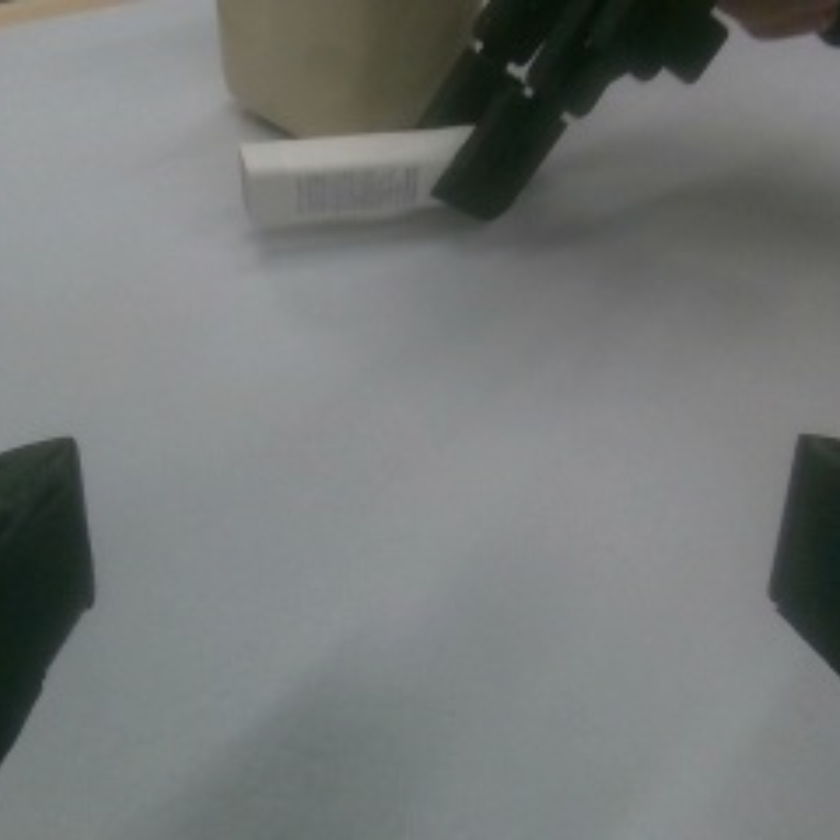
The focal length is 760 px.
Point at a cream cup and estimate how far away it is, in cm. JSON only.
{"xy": [334, 61], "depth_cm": 25.5}
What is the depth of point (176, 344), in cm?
21.0
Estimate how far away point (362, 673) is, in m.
0.147
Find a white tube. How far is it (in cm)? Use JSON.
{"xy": [344, 176], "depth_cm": 23.2}
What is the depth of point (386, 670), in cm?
14.8
